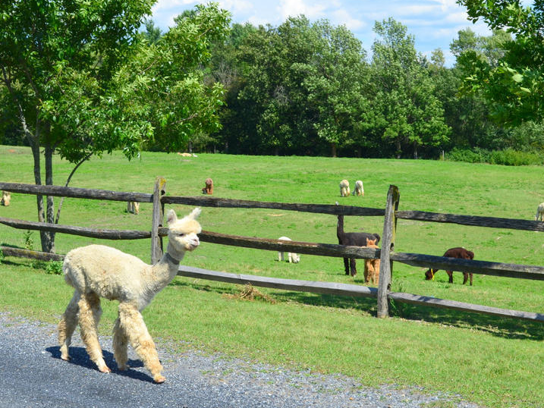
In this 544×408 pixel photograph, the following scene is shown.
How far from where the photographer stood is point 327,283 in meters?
11.6

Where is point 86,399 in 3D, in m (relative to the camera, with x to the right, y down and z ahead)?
(-1.91, 2.01, 6.41)

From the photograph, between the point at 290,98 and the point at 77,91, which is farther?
the point at 290,98

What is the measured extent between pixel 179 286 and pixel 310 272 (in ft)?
15.3

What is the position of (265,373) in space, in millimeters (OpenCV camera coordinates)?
(-81, 2010, 7354)

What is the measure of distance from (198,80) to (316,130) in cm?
5839

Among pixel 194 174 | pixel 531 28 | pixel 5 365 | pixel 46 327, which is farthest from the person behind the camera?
pixel 194 174

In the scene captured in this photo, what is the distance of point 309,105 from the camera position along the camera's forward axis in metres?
75.6

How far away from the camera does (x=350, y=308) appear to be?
1183 centimetres

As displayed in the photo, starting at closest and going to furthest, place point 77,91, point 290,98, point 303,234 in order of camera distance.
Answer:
point 77,91, point 303,234, point 290,98

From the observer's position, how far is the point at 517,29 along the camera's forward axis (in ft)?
38.4

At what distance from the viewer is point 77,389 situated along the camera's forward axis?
6687mm

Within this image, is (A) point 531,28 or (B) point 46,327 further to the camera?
(A) point 531,28

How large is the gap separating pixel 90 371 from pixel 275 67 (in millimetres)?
71522

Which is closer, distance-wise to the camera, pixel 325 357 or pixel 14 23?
pixel 325 357

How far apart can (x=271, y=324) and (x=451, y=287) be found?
7058 millimetres

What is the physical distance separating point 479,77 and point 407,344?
5.77 metres

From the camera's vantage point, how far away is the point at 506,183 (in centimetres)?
4425

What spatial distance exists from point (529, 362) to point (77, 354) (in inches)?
233

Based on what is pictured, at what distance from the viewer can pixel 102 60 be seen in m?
18.3

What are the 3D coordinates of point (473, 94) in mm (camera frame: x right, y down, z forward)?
(3963, -2161, 12225)

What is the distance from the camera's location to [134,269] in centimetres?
716

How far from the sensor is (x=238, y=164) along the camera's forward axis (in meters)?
51.8
